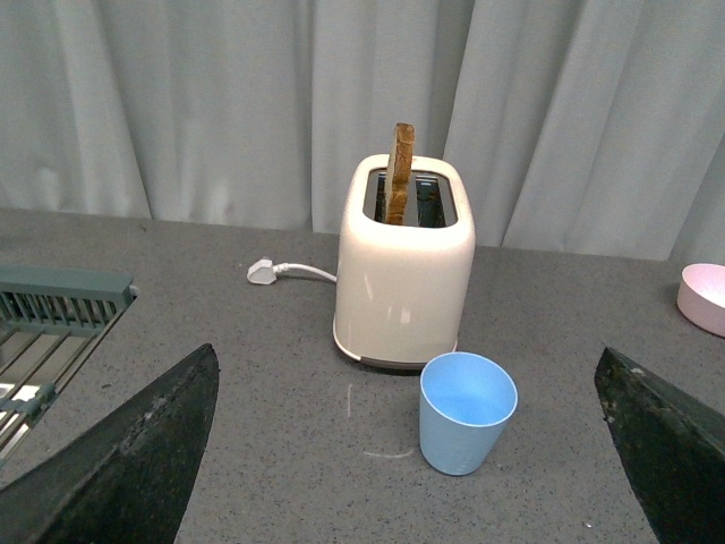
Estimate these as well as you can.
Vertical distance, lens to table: 354 mm
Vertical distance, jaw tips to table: 283 mm
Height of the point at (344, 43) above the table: 280 mm
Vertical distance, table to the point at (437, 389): 51 mm
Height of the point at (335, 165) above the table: 114 mm
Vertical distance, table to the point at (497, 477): 0 mm
